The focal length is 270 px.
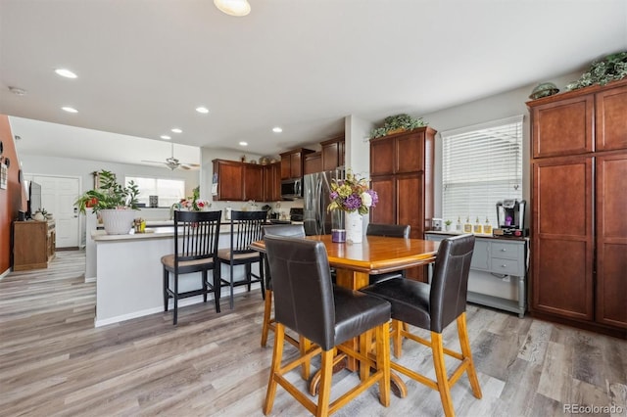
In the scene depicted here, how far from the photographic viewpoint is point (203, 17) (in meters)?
1.87

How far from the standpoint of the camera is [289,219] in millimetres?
5930

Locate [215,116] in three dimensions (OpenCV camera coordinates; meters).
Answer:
(-1.44, -1.34, 3.88)

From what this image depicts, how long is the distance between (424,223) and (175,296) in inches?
117

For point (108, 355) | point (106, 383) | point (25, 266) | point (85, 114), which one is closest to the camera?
point (106, 383)

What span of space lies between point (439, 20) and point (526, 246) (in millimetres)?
2307

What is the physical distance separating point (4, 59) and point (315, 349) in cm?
357

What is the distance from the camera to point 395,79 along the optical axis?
2.78 meters

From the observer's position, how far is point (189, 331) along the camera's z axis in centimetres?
246

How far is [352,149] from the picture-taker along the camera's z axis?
380cm

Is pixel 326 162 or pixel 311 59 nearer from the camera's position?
pixel 311 59

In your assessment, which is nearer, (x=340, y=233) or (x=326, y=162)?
(x=340, y=233)

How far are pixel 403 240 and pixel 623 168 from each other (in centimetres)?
197

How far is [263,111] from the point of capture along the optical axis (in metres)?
3.66

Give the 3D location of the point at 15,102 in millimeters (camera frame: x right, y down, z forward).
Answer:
(-3642, -1298, 3246)

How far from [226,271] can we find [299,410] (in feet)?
7.43

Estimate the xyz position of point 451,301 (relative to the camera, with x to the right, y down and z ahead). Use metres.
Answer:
(0.74, 0.50, 1.44)

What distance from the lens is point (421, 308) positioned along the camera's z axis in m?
1.42

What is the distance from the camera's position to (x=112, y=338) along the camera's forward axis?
233 cm

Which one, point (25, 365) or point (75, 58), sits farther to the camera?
point (75, 58)

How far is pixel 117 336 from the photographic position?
2369mm

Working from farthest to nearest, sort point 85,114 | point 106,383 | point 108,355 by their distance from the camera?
point 85,114 → point 108,355 → point 106,383

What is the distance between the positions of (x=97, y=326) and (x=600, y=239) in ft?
15.4
